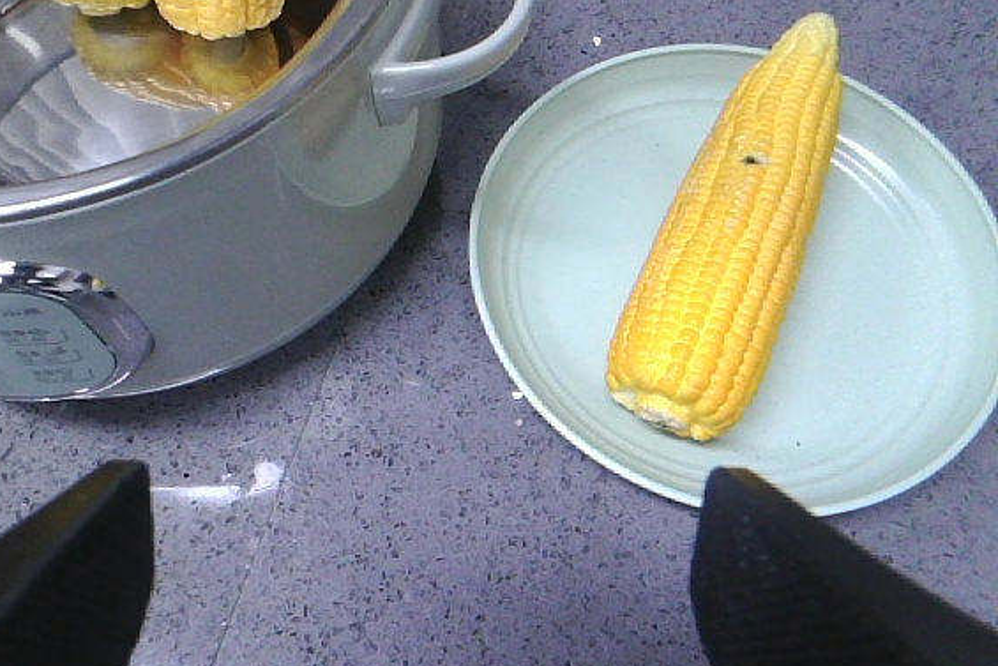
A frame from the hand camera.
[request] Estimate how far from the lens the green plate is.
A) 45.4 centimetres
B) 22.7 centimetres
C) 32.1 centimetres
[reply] C) 32.1 centimetres
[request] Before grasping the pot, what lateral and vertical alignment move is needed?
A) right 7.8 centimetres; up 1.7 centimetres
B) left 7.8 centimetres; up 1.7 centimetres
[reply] B) left 7.8 centimetres; up 1.7 centimetres
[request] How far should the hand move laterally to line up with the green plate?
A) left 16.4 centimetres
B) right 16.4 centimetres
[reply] B) right 16.4 centimetres
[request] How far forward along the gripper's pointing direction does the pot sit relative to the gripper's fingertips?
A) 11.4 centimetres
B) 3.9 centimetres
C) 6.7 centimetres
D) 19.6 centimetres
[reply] A) 11.4 centimetres
